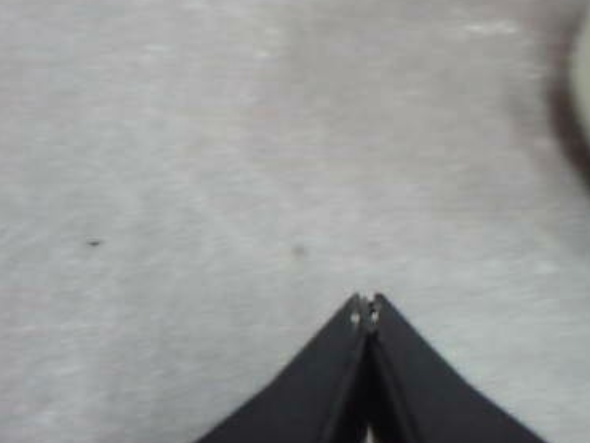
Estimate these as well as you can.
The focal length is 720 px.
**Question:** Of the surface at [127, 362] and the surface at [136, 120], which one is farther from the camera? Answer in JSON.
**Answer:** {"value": "surface at [136, 120]"}

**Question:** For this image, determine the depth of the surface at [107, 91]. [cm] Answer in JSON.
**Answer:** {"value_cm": 34}

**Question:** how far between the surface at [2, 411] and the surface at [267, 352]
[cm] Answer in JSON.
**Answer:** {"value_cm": 8}

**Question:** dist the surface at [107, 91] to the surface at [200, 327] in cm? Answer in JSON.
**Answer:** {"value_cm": 14}

